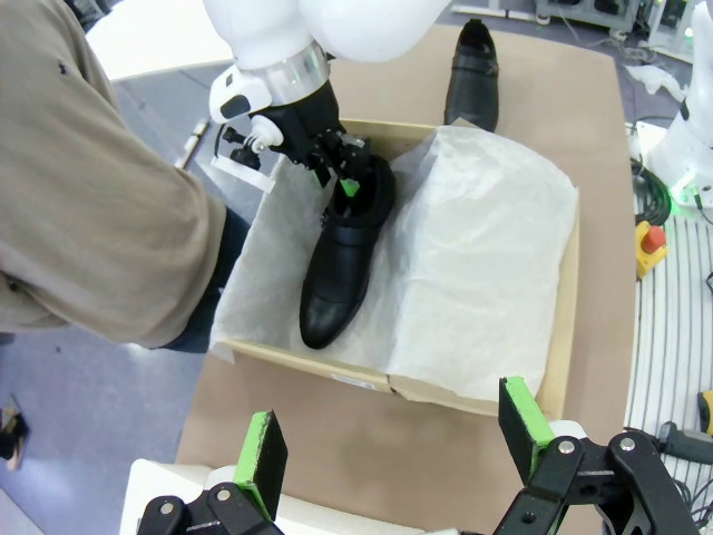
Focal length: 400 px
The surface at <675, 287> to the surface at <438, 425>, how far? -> approx. 527 millimetres
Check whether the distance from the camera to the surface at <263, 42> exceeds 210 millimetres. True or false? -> true
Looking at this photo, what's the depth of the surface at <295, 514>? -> approx. 387 millimetres
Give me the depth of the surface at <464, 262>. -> approx. 418 millimetres
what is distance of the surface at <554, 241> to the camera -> approx. 411 millimetres
